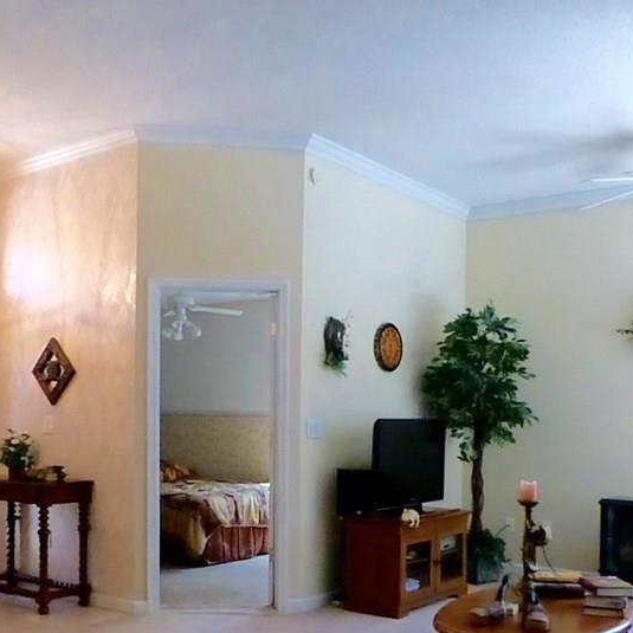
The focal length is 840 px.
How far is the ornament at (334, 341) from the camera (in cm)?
563.1
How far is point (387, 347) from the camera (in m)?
6.132
